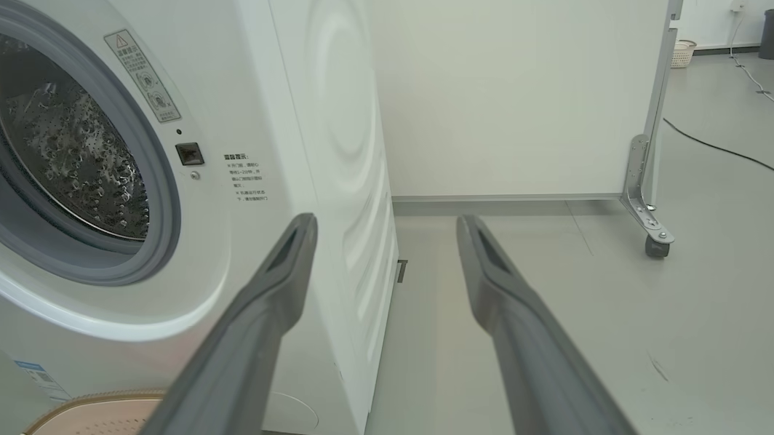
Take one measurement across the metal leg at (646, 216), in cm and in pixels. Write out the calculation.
Actual size ≈ 25.4 cm
Endpoints: (630, 150), (656, 256)
Size in pixels = √((656 - 630)² + (256 - 150)²) = 109 px
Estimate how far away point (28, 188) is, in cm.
47.4
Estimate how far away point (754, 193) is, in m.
0.92
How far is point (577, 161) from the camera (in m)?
0.86
